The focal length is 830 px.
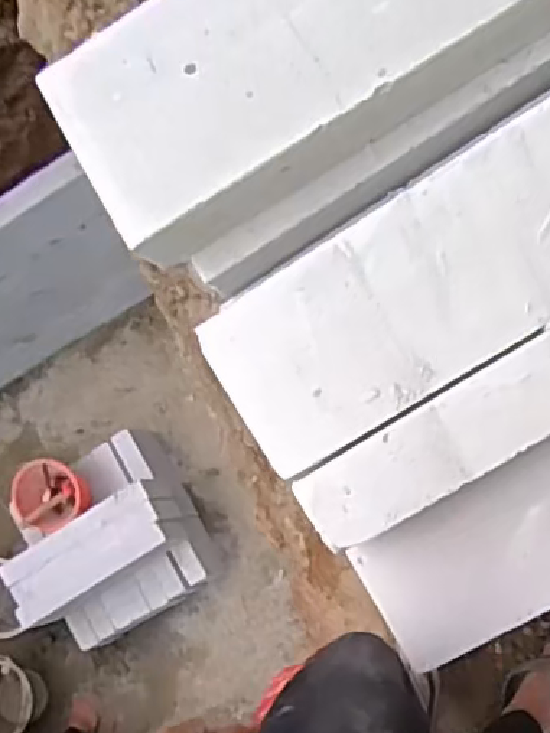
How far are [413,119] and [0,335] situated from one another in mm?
2014

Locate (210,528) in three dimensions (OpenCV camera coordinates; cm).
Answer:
(-21.2, 55.5, 279.3)

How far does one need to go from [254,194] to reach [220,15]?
159 millimetres

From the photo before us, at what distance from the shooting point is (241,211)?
0.92 meters

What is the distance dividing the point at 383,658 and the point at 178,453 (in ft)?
7.01

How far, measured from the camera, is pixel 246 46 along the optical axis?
0.87m

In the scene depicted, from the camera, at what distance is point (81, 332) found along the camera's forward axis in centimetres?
287.8

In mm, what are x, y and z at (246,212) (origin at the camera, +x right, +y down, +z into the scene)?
(-24, -152, 921)

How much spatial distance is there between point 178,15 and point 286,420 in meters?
0.40

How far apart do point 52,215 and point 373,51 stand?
171.6 cm

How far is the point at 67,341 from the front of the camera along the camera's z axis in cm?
283.9

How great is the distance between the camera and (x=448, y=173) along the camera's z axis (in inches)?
34.48

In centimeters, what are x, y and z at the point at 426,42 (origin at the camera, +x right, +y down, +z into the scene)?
(14.9, -29.8, 83.8)

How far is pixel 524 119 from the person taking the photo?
85.6cm

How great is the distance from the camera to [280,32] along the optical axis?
85.5 centimetres

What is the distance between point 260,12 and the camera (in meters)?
0.86

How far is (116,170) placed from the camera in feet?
2.92
